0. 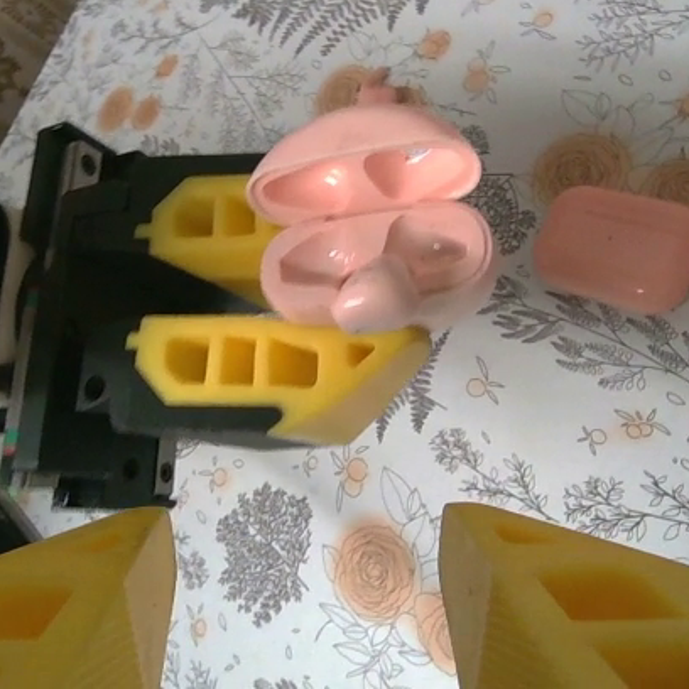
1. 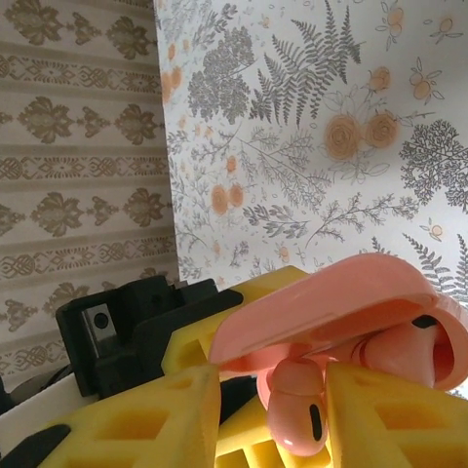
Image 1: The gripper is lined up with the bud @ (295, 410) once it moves 0.2 inches to the right and 0.2 inches down.
